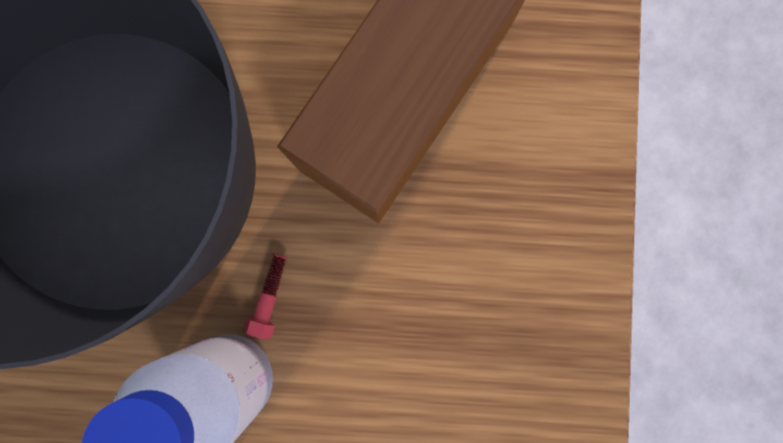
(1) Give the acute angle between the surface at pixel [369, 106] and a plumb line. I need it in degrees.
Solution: 90
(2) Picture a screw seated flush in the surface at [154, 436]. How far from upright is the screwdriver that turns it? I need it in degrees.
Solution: 0
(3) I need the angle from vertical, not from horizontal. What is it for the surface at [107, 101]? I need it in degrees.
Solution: 90
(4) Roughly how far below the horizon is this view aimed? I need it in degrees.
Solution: 86
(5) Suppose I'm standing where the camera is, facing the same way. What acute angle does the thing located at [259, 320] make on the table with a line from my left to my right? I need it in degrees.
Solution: 74
